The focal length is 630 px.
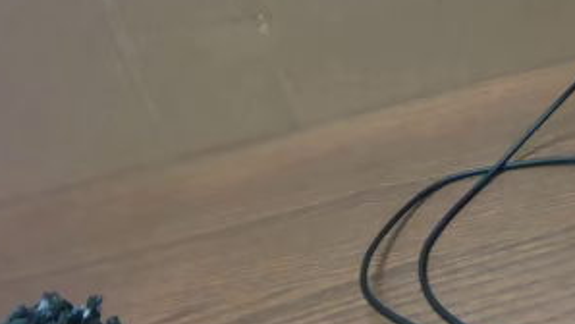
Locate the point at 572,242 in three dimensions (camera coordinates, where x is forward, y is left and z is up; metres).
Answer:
(0.363, -0.173, -0.050)

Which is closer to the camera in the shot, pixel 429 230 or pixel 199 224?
pixel 429 230

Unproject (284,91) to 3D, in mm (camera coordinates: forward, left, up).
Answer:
(653, 1, 73)

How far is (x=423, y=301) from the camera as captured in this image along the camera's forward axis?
37.3 centimetres

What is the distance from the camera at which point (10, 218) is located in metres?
0.736

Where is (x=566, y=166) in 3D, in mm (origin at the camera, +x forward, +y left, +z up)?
(427, -200, -5)

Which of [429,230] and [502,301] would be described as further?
[429,230]

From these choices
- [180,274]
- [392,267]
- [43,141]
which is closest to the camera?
[392,267]

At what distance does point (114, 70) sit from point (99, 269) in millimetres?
217

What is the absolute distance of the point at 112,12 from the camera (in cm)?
64.8

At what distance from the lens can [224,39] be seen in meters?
0.638

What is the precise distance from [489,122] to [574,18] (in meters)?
0.146

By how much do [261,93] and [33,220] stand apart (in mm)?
268

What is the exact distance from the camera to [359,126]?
2.015ft

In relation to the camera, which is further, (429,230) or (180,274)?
(180,274)

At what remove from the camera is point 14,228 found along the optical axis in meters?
0.705

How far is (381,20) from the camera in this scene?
0.596 meters

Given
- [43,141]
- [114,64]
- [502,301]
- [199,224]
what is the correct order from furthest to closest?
1. [43,141]
2. [114,64]
3. [199,224]
4. [502,301]

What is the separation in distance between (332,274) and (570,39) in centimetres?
33.9

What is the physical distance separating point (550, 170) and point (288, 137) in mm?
292

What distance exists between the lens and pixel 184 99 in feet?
2.229

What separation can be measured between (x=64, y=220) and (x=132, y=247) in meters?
0.138

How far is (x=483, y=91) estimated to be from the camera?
58.2cm
